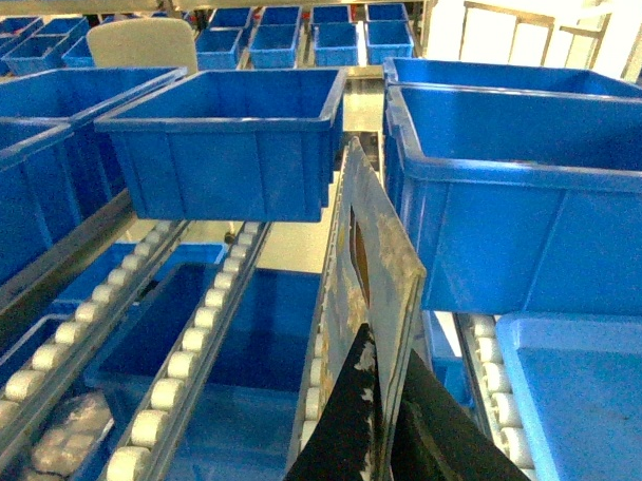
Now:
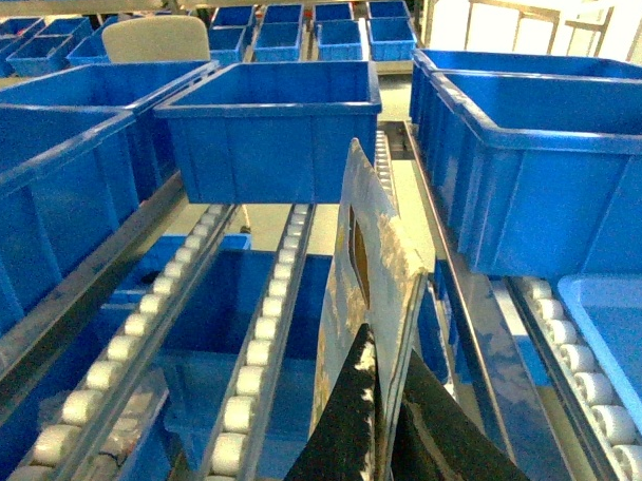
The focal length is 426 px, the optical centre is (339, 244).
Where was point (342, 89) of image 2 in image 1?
[313, 100]
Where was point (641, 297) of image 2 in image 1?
[586, 340]
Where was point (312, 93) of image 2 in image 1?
[282, 102]
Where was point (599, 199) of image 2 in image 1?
[536, 235]
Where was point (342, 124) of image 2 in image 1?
[290, 141]
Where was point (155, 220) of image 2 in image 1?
[95, 238]
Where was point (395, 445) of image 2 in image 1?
on the gripper
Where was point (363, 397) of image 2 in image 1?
on the gripper
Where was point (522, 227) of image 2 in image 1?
[454, 262]
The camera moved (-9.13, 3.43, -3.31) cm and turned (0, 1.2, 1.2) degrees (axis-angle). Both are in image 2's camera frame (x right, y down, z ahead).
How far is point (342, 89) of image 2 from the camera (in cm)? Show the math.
In image 1: (313, 100)
Lens distortion: small
Corrected for the turn = (313, 100) rotated by (0, -1.2, -1.2) degrees = (301, 100)
Parallax in x = 301 - 342 = -41 px
Pixels from centre = 301 - 339 = -38 px
Depth = (focal length · move right - pixels from centre · move ahead) / parallax = (426 · (-9.13) - (-38) · (-3.31)) / (-41) = (-3889.38 - 125.78) / (-41) = -4015.16 / (-41) = 97.9 cm
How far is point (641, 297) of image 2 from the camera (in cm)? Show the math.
In image 1: (586, 340)
Lens distortion: small
Corrected for the turn = (586, 340) rotated by (0, -1.2, -1.2) degrees = (576, 334)
Parallax in x = 576 - 641 = -65 px
Pixels from centre = 576 - 339 = 237 px
Depth = (focal length · move right - pixels from centre · move ahead) / parallax = (426 · (-9.13) - 237 · (-3.31)) / (-65) = (-3889.38 - (-784.47)) / (-65) = -3104.91 / (-65) = 47.8 cm
